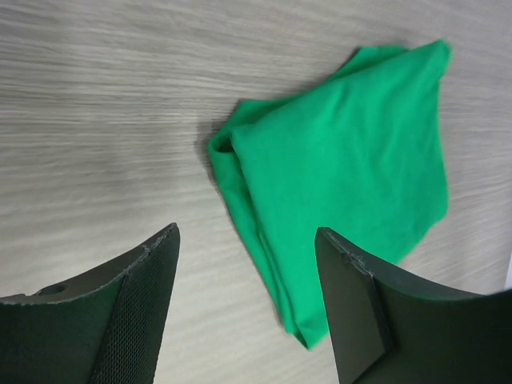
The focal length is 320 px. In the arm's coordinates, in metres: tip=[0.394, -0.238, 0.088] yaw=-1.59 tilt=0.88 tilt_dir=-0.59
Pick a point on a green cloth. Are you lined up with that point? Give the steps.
Green cloth: pixel (342, 156)
Going straight down, the gripper lands at: (188, 204)
Error right in the image: about 0.120 m
Error up in the image: about 0.030 m
Image right, in the arm's axes = (cos(yaw), sin(yaw)) = (cos(-1.59), sin(-1.59)) = (-0.019, -1.000)
Image up, in the arm's axes = (-sin(yaw), cos(yaw)) = (1.000, -0.019)
Move = error right * image right + error up * image up = 0.120 * (-0.019, -1.000) + 0.030 * (1.000, -0.019) = (0.028, -0.121) m
Goal = tip + move = (0.394, -0.238) + (0.028, -0.121) = (0.422, -0.359) m
Distance to move = sqrt(0.028^2 + (-0.121)^2) = 0.124 m
Lined up (within 0.02 m)? 0.124 >= 0.02, so no
